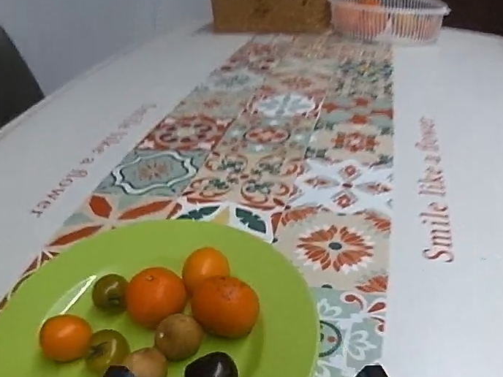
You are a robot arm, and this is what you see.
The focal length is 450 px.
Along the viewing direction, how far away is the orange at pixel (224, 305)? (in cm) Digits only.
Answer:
25.7
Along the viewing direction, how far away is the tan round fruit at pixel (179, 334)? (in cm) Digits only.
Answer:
25.5
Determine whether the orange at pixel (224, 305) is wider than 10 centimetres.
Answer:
nope
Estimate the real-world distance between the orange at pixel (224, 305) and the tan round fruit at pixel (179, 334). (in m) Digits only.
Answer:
0.031
